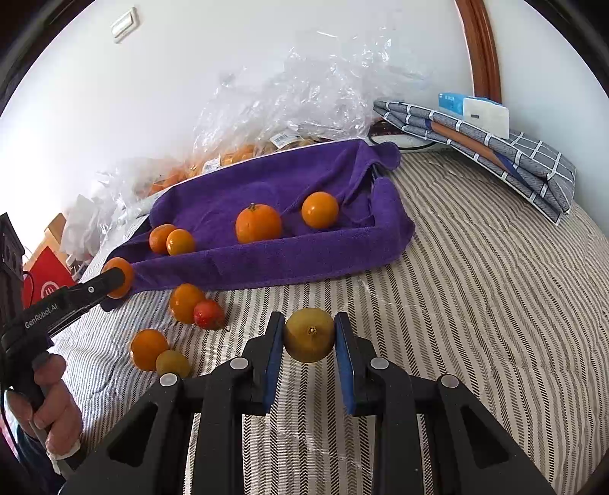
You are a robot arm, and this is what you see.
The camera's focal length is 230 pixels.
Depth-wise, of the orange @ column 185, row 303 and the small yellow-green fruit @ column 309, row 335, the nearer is the small yellow-green fruit.
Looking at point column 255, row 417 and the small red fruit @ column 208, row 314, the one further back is the small red fruit @ column 208, row 314.
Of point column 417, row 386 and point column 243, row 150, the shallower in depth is point column 417, row 386.
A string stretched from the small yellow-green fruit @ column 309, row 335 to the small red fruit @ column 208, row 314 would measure 9 centimeters.
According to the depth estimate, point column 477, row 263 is 15 centimeters from the camera.
